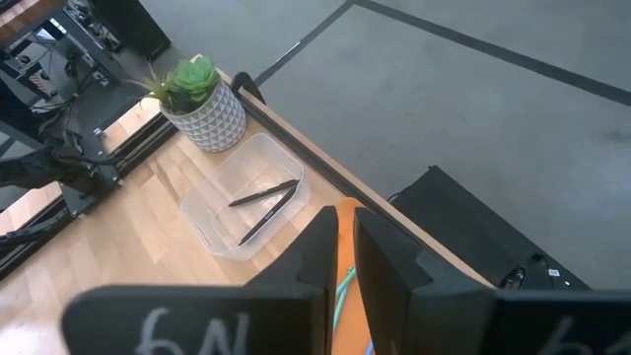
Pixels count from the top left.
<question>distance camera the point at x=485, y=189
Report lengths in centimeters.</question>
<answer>~131.4 cm</answer>
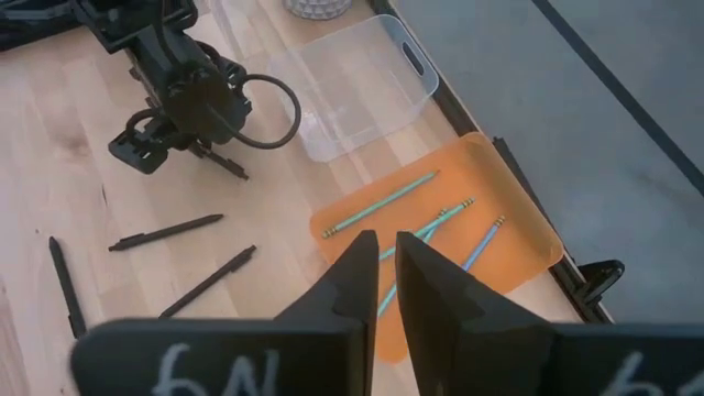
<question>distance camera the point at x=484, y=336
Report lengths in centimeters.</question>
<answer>~5.4 cm</answer>
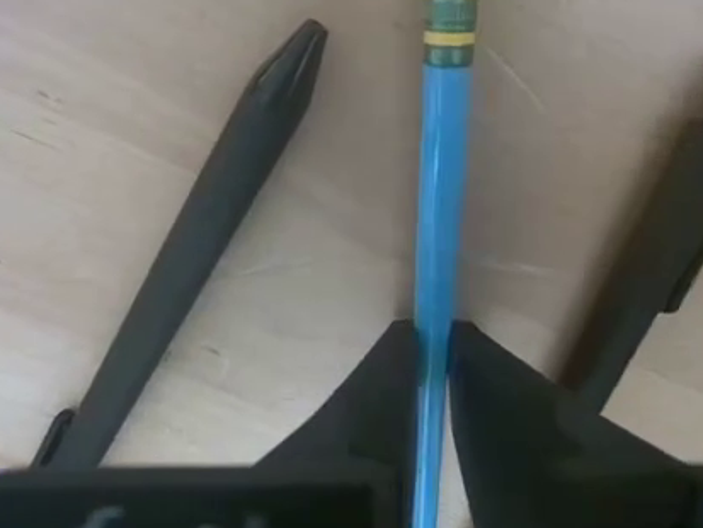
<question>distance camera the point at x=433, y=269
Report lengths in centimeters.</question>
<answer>~9.5 cm</answer>
